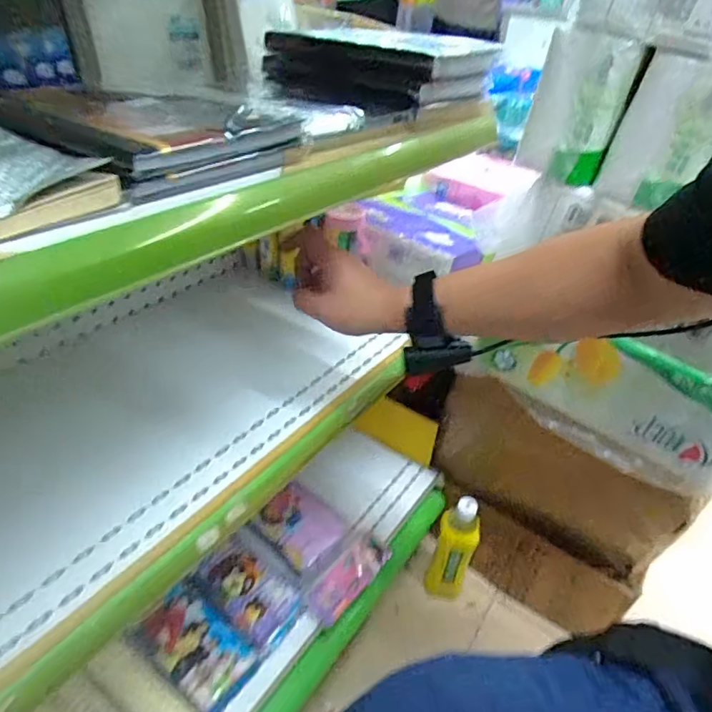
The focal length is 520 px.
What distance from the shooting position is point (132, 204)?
0.294 metres

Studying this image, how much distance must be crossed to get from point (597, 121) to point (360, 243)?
340 mm

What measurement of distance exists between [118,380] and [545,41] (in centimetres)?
244.7

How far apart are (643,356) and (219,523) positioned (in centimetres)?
48.9

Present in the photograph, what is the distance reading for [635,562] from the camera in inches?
30.57

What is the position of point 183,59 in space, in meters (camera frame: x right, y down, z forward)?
(-0.201, -0.345, 0.603)

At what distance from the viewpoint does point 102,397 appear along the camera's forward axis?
23.07 inches

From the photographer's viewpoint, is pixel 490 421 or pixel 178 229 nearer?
pixel 178 229

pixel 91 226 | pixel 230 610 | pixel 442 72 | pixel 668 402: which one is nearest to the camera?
pixel 91 226

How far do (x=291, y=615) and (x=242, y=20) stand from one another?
81.5 cm

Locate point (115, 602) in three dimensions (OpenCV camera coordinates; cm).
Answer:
(-18.3, 18.8, 39.4)

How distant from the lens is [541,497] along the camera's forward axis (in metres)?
0.840

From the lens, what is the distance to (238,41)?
77.1 centimetres

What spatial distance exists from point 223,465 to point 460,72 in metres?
0.454

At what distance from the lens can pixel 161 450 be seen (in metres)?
0.629

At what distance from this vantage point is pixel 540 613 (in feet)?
2.877

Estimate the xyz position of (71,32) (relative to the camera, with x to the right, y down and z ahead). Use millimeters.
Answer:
(-267, -303, 485)

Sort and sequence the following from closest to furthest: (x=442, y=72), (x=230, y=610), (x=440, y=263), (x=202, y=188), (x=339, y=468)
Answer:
(x=202, y=188), (x=442, y=72), (x=230, y=610), (x=440, y=263), (x=339, y=468)

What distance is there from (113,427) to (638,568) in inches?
29.96

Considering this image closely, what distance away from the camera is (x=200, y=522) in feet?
1.480

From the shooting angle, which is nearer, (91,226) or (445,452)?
(91,226)

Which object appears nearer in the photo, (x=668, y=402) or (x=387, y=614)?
(x=668, y=402)

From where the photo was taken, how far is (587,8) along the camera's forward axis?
487 millimetres
